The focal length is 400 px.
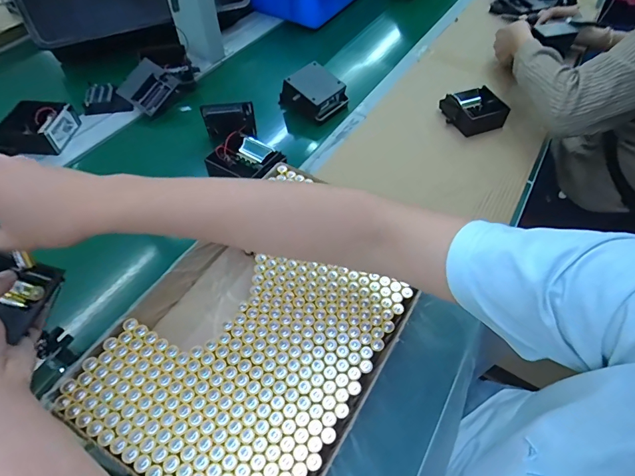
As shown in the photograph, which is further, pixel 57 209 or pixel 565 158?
pixel 565 158

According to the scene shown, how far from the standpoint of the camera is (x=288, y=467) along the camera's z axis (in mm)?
352

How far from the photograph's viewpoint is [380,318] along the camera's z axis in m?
0.435

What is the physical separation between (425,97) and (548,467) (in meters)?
0.648

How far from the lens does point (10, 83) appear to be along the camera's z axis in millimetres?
858

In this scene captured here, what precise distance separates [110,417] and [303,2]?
84.5cm

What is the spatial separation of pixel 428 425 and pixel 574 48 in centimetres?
90.2

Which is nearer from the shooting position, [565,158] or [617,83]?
[617,83]

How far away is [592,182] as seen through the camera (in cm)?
78.4

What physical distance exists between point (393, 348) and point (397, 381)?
0.108 feet

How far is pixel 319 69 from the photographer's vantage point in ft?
2.399

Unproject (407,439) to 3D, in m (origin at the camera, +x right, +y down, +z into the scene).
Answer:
(0.092, 0.205, 0.400)

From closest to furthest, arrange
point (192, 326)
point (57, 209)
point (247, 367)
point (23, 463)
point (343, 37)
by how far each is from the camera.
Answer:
point (23, 463), point (57, 209), point (247, 367), point (192, 326), point (343, 37)

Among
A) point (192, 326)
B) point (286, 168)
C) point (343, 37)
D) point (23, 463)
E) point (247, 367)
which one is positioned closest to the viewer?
point (23, 463)

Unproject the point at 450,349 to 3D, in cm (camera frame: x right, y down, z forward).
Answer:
(15.4, 12.8, 44.9)

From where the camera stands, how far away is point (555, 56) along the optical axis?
62.2cm

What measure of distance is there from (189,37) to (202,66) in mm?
57

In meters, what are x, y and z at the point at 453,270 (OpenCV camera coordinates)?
(0.103, 0.025, 0.294)

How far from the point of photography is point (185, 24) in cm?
78.0

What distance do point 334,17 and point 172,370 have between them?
87.5 centimetres

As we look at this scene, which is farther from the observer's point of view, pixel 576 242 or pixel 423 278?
pixel 423 278

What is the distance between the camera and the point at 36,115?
0.681 m

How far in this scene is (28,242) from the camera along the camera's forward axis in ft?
1.152
